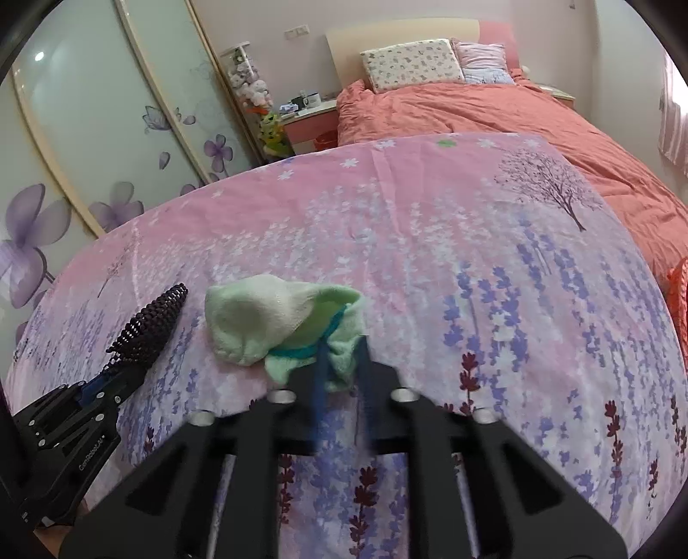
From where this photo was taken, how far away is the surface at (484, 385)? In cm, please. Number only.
10.2
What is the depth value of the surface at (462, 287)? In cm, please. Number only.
13.7
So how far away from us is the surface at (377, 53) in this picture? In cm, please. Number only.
129.8
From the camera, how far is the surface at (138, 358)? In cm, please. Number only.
13.7
